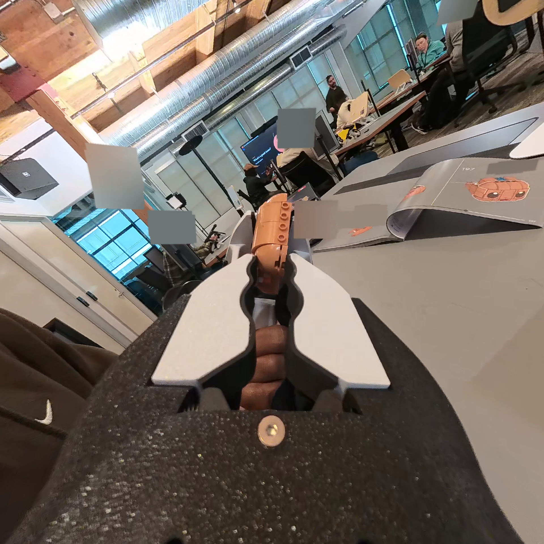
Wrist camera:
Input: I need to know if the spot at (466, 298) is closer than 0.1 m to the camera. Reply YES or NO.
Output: NO.
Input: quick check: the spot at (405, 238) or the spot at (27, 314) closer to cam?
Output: The spot at (405, 238).
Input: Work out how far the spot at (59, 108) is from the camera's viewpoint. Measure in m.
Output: 2.281 m.
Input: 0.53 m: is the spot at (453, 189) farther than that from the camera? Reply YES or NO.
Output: NO.
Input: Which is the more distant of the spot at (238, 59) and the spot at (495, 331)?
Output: The spot at (238, 59).
